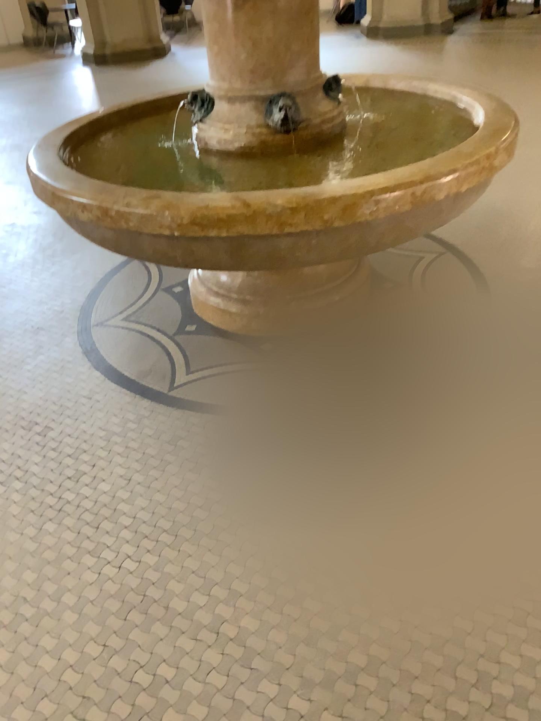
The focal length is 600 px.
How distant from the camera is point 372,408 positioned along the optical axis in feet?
7.20

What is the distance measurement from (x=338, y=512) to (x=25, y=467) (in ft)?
3.55

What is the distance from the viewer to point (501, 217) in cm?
353

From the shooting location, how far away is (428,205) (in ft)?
6.36

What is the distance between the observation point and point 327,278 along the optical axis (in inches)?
104

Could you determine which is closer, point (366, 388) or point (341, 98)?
point (366, 388)

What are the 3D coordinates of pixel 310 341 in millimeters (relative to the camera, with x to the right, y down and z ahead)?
(167, -77, 2611)

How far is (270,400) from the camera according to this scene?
228 cm

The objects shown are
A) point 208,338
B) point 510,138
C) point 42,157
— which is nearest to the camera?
point 510,138

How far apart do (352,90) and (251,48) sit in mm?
1022

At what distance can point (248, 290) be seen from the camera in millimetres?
2631

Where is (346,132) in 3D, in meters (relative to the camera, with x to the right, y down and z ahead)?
(0.32, -0.96, 2.54)

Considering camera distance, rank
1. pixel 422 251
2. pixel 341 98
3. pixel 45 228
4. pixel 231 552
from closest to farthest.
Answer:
pixel 231 552, pixel 341 98, pixel 422 251, pixel 45 228

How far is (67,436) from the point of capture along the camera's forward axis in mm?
2182

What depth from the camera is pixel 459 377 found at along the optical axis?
230cm

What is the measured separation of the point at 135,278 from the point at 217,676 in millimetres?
2205

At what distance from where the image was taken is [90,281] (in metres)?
3.23

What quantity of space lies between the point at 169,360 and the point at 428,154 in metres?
1.38

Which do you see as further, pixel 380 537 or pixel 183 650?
pixel 380 537

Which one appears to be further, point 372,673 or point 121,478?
point 121,478

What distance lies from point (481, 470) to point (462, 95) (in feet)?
5.68

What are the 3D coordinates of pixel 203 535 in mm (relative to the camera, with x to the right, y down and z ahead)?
(-204, 525, 1775)

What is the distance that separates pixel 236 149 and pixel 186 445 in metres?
1.15
